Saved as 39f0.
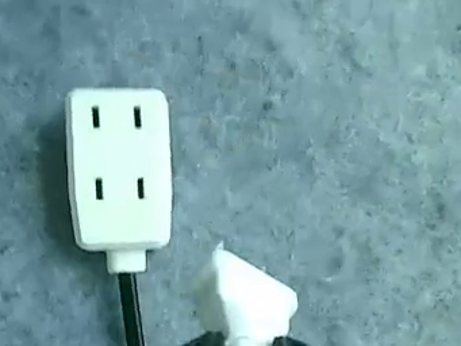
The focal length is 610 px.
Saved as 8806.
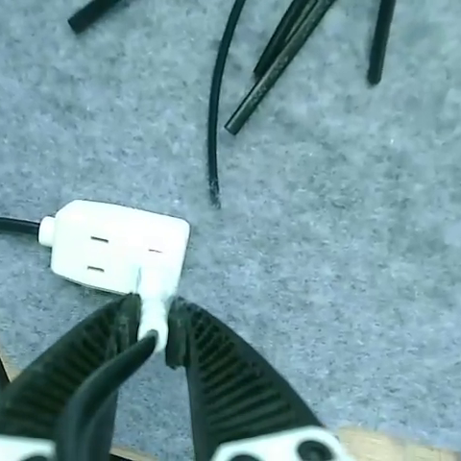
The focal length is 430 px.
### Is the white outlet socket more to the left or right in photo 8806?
Left

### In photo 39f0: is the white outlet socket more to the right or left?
Left

